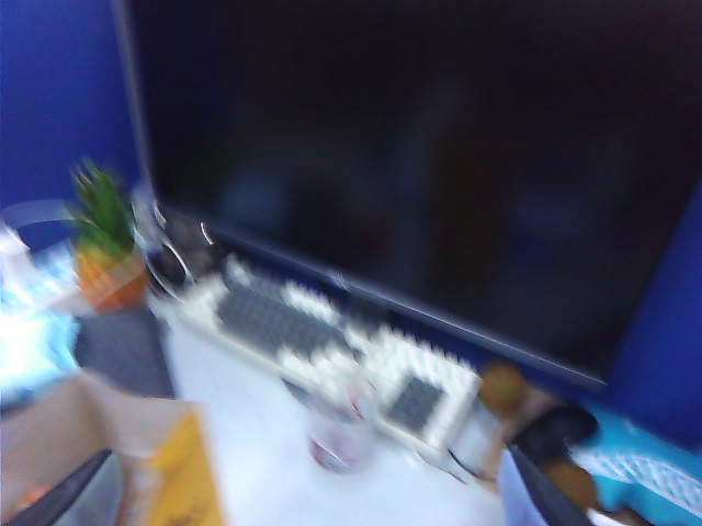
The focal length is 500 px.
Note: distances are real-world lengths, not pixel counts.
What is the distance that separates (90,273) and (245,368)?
26.5 centimetres

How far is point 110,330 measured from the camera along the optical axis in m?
0.719

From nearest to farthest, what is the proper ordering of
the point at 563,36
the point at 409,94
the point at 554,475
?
1. the point at 563,36
2. the point at 409,94
3. the point at 554,475

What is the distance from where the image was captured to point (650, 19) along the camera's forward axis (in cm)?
34.6

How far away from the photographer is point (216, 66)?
55.6cm

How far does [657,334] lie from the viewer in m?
0.576

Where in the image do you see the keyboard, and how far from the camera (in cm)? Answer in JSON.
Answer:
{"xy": [329, 352], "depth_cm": 69.4}

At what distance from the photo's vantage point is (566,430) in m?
0.572

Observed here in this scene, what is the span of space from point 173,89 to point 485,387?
53.7 centimetres

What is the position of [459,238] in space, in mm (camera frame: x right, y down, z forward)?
(103, -23, 505)

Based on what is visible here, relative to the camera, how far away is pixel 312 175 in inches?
22.10

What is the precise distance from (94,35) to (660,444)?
37.32 inches

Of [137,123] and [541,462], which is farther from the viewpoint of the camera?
[137,123]

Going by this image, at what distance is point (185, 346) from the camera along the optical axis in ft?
2.427

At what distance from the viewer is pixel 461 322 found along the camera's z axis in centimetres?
55.4

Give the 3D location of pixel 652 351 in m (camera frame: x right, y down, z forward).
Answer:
(0.346, 0.106, 0.589)

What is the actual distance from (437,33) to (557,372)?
0.351m

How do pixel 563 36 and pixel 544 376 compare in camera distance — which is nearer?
pixel 563 36
